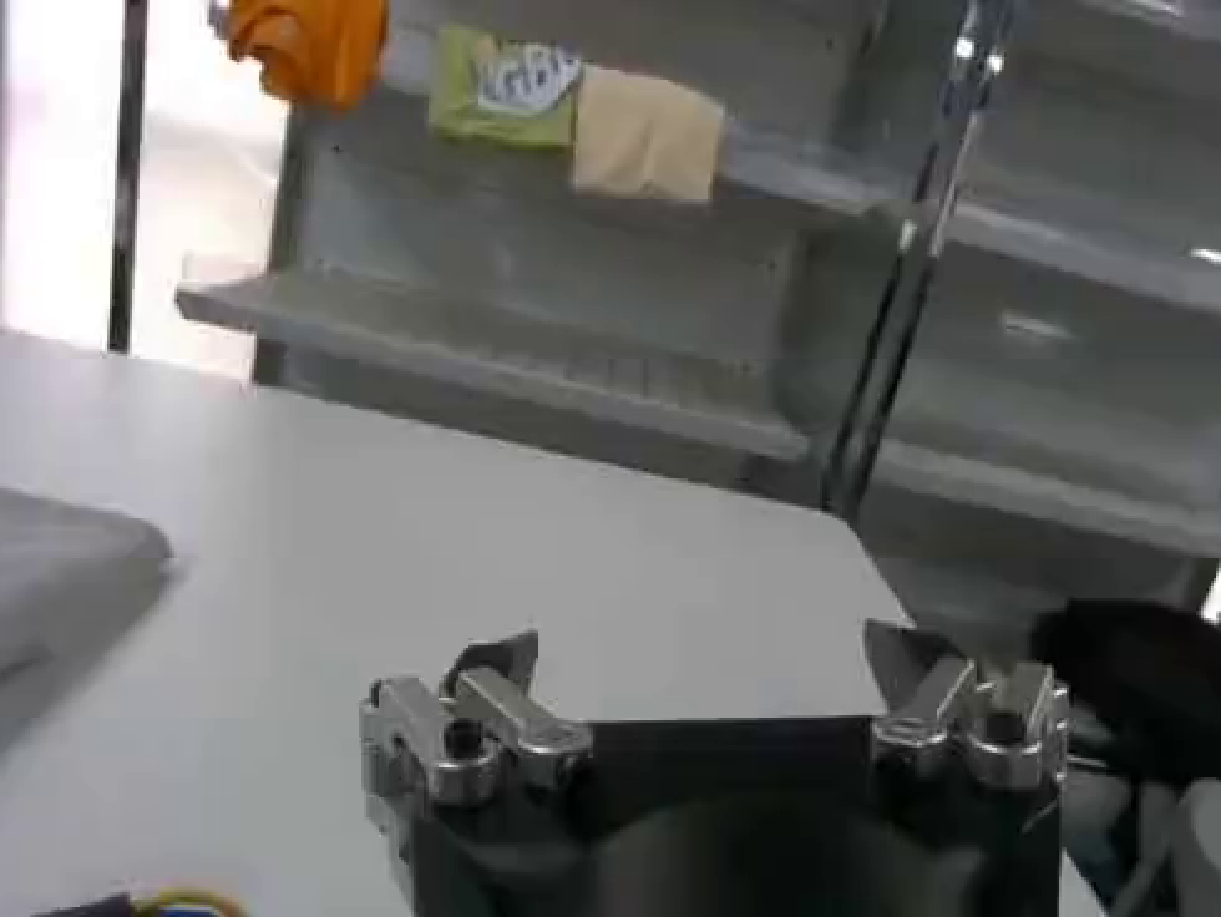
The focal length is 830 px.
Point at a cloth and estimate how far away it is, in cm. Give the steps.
Position in the image: (315, 76)
Edges: (230, 53), (380, 53)
Apparent size = 380 - 230 = 150 px
True size ≈ 18.8 cm
Depth = focal length * true size / apparent size = 830 * 18.8 / 150 = 104.0 cm
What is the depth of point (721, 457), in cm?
159.1
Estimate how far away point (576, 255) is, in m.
1.501
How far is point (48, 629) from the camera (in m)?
0.312
